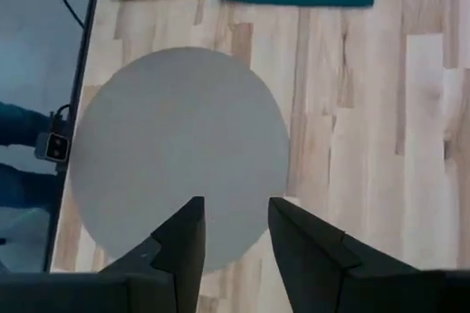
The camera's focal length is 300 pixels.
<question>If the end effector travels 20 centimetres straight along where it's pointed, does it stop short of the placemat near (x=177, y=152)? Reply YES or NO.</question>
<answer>YES</answer>
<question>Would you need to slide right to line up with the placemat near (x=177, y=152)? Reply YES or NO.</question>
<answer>NO</answer>
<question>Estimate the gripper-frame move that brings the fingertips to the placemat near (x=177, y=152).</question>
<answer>left: 6.5 centimetres, then down: 9.9 centimetres, then forward: 35.4 centimetres</answer>
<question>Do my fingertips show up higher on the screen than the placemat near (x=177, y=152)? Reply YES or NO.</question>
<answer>NO</answer>
